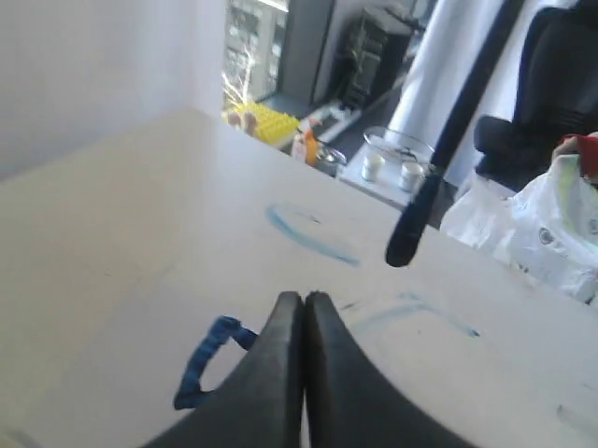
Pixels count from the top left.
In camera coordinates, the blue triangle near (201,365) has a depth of 458 millimetres.
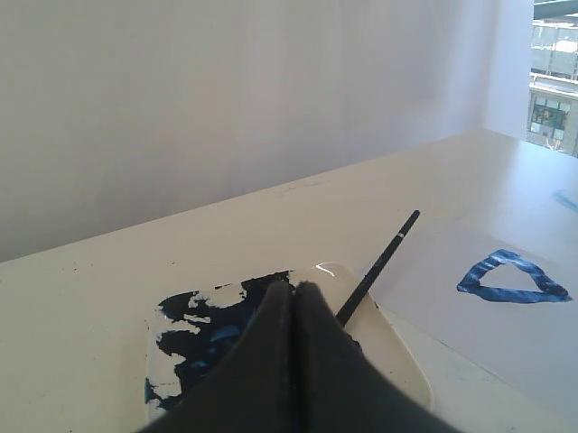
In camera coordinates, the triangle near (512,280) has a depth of 511 millimetres.
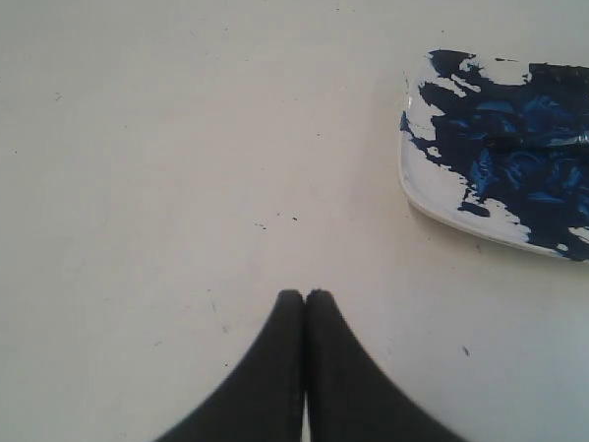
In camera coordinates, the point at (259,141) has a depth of 384 millimetres.
